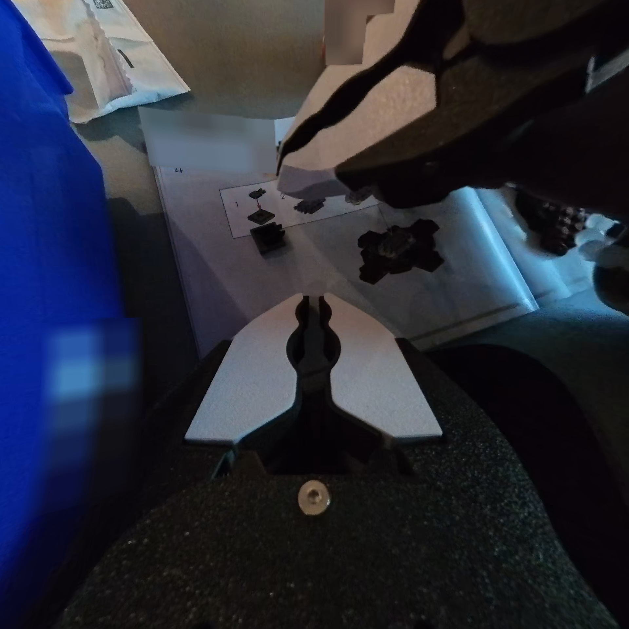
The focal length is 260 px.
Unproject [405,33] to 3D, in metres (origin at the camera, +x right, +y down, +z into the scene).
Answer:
(0.032, -0.099, 0.093)

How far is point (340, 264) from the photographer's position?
0.157 metres

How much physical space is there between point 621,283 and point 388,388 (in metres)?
0.124

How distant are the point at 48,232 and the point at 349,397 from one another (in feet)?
0.364

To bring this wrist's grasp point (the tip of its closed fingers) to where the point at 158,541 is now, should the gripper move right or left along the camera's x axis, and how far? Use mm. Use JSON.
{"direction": "left", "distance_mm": 27}

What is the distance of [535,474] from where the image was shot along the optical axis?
123 millimetres

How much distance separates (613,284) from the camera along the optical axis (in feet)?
0.388

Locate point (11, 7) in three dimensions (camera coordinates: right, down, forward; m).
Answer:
(-0.111, -0.113, 0.097)

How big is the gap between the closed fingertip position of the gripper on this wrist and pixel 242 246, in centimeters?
5.3

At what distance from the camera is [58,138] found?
0.360 ft

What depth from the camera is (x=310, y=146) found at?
0.119 metres

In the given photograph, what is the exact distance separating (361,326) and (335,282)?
5.7 centimetres

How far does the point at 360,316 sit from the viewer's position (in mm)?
108

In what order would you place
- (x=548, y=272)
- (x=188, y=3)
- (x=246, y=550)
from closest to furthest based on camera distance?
1. (x=246, y=550)
2. (x=548, y=272)
3. (x=188, y=3)

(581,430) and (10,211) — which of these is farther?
(581,430)

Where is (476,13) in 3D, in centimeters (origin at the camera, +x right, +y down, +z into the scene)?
(4.5, -8.3, 7.3)

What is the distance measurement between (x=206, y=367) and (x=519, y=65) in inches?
4.71

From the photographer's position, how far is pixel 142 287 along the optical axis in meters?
0.141

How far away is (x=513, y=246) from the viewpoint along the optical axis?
0.172 meters

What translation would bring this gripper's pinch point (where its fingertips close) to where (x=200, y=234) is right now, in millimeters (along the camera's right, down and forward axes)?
(-66, -38, 8)

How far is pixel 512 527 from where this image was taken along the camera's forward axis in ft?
0.160

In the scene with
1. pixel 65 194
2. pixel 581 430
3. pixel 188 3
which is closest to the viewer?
pixel 65 194

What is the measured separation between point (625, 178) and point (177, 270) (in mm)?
187

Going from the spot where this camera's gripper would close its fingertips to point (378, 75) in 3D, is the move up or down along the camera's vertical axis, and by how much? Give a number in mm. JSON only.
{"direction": "up", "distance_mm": 85}

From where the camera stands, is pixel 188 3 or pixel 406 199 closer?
pixel 406 199

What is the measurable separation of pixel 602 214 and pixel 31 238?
0.200m
